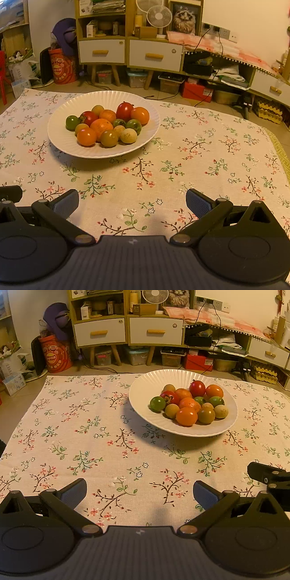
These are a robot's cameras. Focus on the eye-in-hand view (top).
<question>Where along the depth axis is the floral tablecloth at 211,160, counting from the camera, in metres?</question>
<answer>0.286 m.</answer>
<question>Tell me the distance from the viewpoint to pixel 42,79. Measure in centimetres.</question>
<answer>118.9 cm.</answer>
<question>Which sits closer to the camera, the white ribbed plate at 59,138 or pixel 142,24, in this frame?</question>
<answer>The white ribbed plate at 59,138.</answer>
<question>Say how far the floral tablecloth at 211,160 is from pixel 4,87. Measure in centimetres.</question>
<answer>182.1 cm.</answer>
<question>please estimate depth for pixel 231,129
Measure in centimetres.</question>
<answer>36.6 cm.</answer>
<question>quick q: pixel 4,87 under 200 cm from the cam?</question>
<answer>Yep.</answer>
